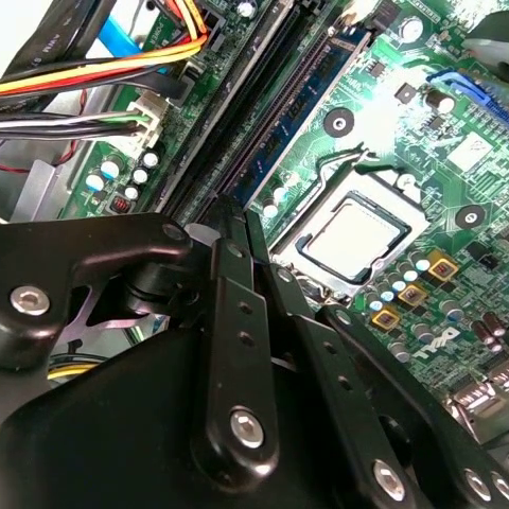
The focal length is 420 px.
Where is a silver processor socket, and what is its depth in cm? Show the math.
Pixel: (362, 217)
Opposite edges: (316, 282), (397, 172)
Apparent span = sqrt((397 - 316)^2 + (282 - 172)^2) = 137 px
Physical span ≈ 6.1 cm
Distance = focal length * physical span / apparent span = 420 * 6.1 / 137 = 18.7 cm
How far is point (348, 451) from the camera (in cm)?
7.0
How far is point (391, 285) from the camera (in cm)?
19.8
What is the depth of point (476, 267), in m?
0.20
